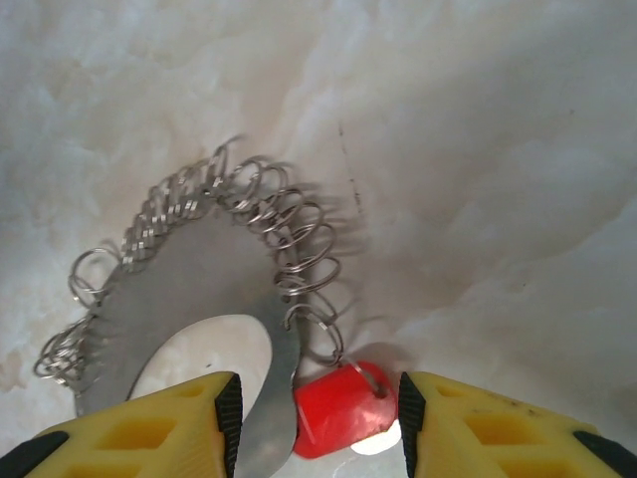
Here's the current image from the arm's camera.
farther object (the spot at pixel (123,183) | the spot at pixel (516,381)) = spot at pixel (123,183)
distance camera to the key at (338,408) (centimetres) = 12.2
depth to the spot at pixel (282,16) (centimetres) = 14.9
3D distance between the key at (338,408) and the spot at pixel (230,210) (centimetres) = 8.6
